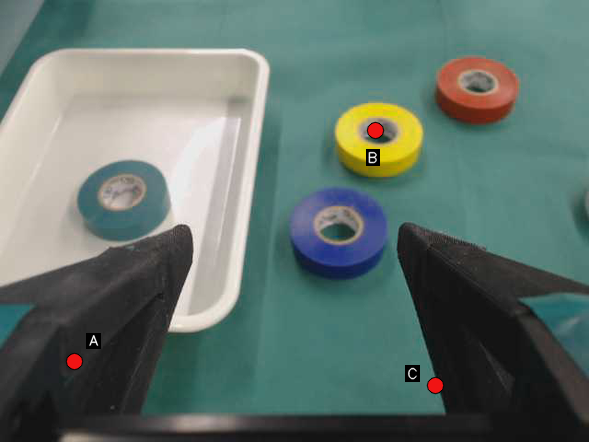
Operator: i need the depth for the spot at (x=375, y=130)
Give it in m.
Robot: 0.524m
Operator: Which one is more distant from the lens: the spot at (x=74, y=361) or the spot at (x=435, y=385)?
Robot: the spot at (x=435, y=385)
